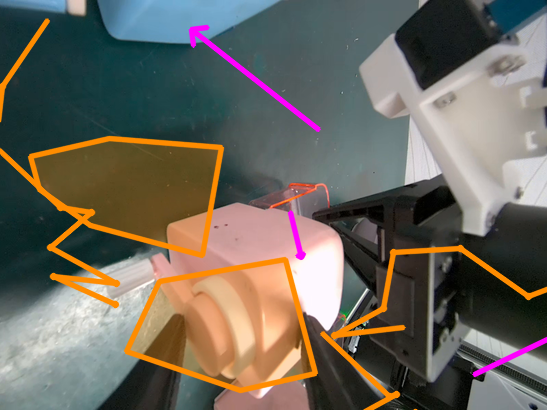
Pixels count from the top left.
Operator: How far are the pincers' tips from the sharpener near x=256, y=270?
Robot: 0.030 meters
